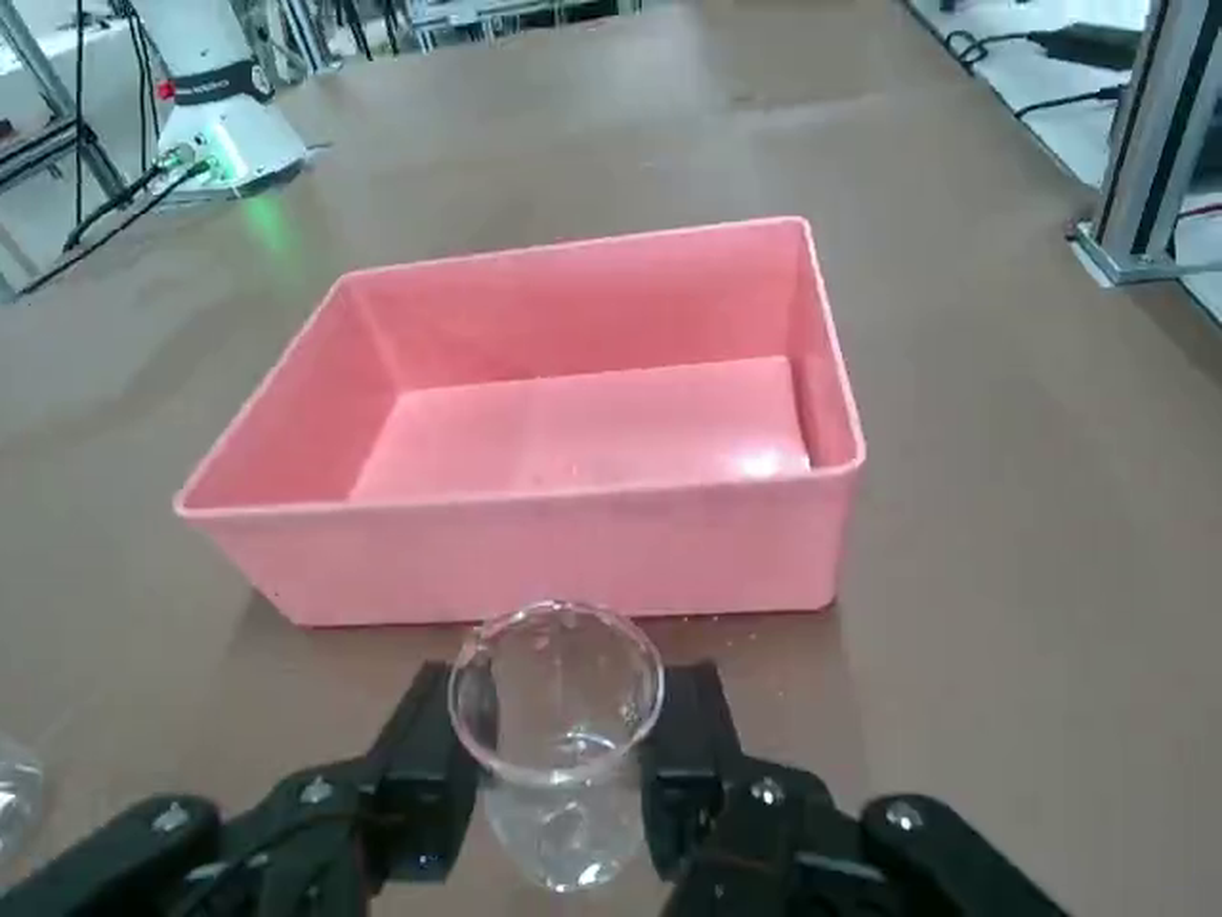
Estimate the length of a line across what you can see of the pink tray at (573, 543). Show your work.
Physical size ≈ 32.0 cm
Opposite edges: (219, 436), (858, 412)
Size in the image = √((858 − 219)² + (436 − 412)²) = 639 px
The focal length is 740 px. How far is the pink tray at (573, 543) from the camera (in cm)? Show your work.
Depth = focal length × physical size / size in the image = 740 × 32.0 / 639 = 37.1 cm
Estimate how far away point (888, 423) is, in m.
0.463
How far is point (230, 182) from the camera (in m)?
1.028
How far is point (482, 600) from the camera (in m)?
0.380
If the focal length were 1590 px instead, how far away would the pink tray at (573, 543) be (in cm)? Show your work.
Depth = focal length × physical size / size in the image = 1590 × 32.0 / 639 = 79.6 cm
